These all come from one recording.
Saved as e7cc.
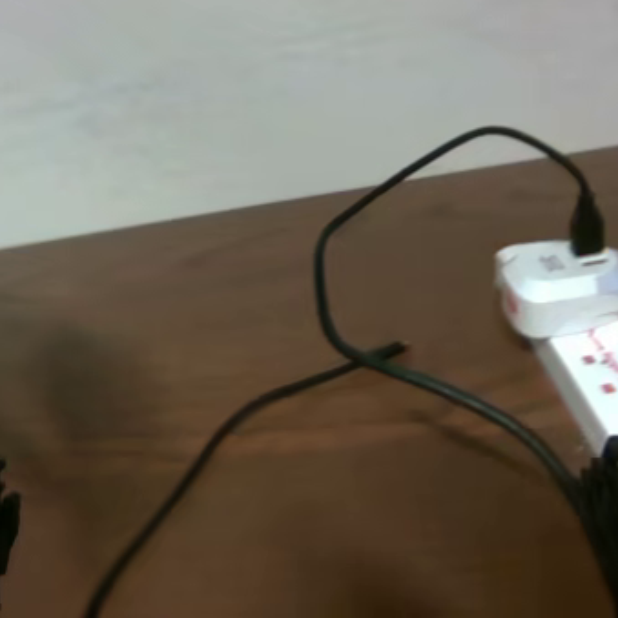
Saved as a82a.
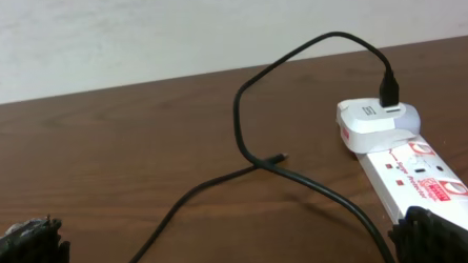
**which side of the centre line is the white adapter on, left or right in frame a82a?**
Right.

